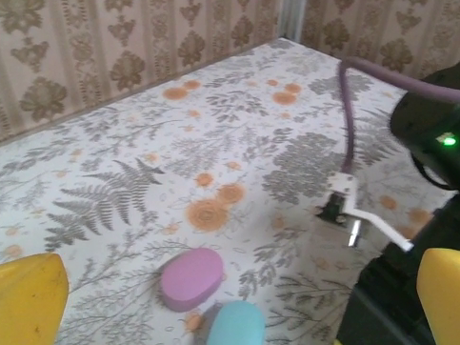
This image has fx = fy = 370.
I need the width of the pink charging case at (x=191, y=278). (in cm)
5.9 centimeters.
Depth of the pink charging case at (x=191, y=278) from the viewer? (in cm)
32.0 centimeters.
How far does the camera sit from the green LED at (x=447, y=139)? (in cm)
21.3 centimeters.
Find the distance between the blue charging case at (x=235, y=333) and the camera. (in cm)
28.3 centimeters.
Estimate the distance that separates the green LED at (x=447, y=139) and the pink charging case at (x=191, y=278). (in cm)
22.8 centimeters.
